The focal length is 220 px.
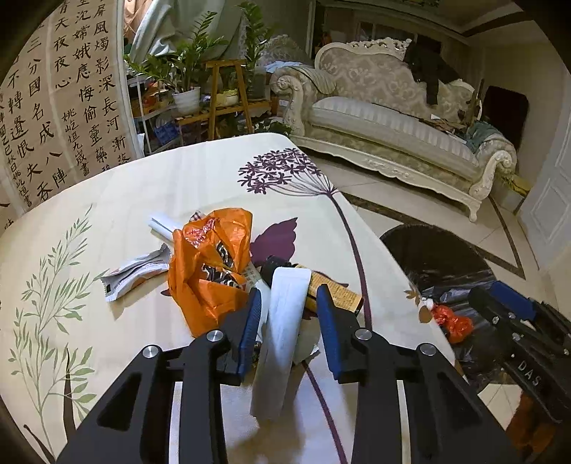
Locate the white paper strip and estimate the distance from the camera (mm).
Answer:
[285,314], 118 mm

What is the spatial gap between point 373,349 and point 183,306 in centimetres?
9.8

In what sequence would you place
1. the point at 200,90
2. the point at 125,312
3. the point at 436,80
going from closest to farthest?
the point at 125,312 → the point at 200,90 → the point at 436,80

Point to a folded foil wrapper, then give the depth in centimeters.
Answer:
(134, 273), 14.4 centimeters

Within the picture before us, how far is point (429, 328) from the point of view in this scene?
132 millimetres

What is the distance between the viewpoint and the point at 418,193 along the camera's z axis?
4.609 feet

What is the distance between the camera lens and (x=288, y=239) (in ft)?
0.620

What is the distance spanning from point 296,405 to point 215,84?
1199 millimetres

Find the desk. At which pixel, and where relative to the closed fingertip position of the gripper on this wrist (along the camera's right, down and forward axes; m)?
(142,192), offset (-0.187, -0.095, 0.102)

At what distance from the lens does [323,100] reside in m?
1.306

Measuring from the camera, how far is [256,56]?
91.3cm

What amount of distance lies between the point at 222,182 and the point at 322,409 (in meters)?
0.243

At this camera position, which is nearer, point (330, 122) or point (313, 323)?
point (313, 323)

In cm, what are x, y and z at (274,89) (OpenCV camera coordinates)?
(-9.8, -109.6, 131.9)

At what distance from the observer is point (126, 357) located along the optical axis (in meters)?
0.106

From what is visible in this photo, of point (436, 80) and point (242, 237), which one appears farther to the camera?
point (436, 80)

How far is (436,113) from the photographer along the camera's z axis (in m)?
1.337

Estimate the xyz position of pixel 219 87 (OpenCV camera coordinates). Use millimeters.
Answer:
(-373, -829, 941)

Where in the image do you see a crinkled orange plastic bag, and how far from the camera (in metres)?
[210, 264], 0.126 metres

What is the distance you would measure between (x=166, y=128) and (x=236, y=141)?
3.745 feet

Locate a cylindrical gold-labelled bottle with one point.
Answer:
(335, 291)

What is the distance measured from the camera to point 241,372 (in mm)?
63
